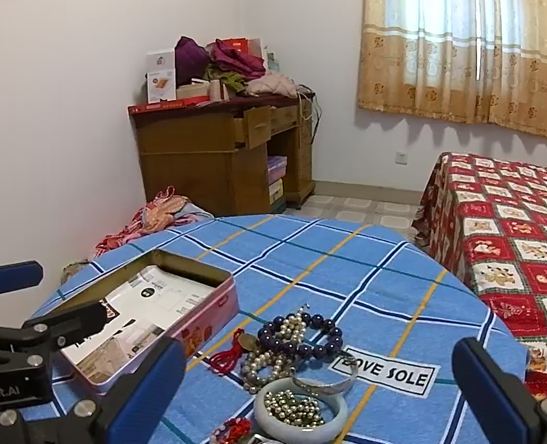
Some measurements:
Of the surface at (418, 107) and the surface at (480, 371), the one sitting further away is the surface at (418, 107).
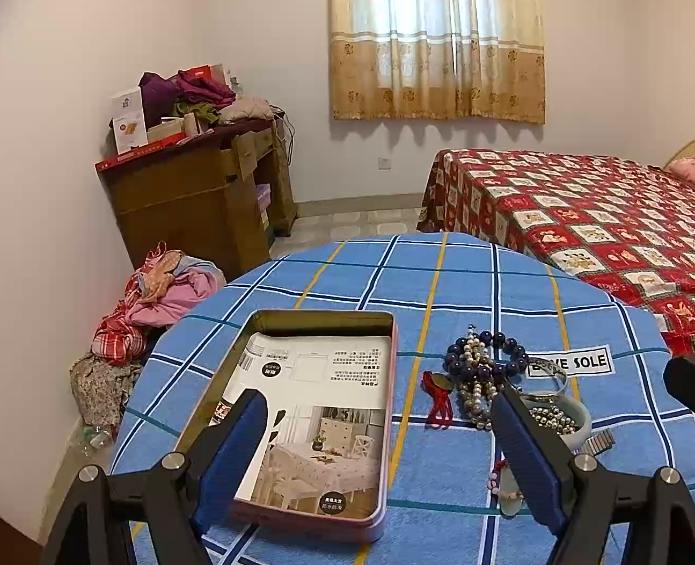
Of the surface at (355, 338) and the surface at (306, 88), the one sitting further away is the surface at (306, 88).
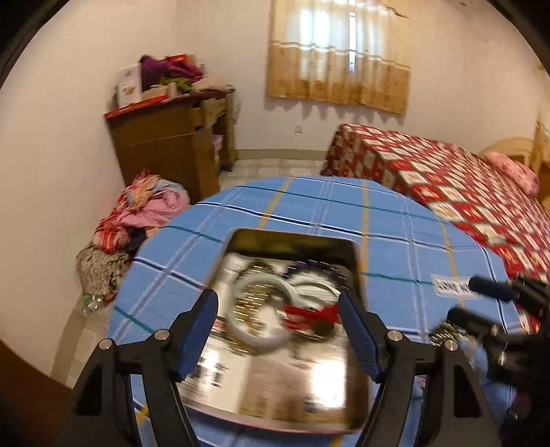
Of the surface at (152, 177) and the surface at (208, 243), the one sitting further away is the surface at (152, 177).
